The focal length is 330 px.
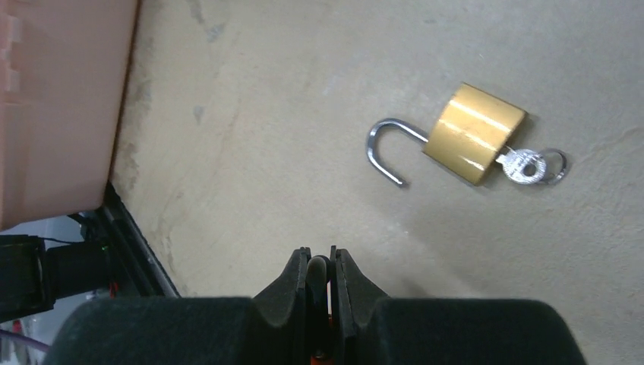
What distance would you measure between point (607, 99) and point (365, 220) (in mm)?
123

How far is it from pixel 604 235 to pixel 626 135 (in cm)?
3.9

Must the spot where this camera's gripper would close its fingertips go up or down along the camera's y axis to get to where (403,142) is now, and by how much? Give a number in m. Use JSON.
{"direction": "up", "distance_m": 0.050}

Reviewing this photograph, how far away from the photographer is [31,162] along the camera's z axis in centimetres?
35.2

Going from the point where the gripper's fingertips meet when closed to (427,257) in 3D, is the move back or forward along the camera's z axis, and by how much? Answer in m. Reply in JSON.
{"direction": "forward", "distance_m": 0.025}

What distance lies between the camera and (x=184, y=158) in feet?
1.05

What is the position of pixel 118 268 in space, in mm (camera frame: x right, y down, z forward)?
(-263, 101, 409)

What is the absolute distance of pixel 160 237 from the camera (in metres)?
0.36

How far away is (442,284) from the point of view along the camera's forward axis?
0.17 meters

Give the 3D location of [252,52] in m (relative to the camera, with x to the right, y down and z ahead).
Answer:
(-0.058, -0.103, 0.251)

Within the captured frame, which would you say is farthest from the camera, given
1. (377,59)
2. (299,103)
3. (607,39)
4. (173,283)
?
(173,283)

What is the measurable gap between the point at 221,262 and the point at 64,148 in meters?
0.25

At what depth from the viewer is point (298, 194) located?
0.23 meters

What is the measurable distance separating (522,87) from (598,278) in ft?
0.28

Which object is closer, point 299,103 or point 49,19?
point 299,103

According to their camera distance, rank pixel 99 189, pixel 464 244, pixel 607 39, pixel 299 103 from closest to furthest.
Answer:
pixel 607 39
pixel 464 244
pixel 299 103
pixel 99 189

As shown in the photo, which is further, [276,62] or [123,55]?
[123,55]

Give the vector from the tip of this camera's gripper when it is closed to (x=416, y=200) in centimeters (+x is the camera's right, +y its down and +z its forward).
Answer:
(4.9, -1.9, 2.8)

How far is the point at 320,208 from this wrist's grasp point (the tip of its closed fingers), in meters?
0.07

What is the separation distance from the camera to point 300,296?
0.08 m

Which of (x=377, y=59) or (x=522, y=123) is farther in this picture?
(x=377, y=59)

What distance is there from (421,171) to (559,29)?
8.3 cm

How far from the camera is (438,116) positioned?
16.6cm

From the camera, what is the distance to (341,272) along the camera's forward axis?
10.2 cm

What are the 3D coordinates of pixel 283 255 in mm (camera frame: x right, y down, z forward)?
(-33, 50, 242)

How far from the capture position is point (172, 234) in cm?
34.4

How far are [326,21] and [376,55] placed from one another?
45mm
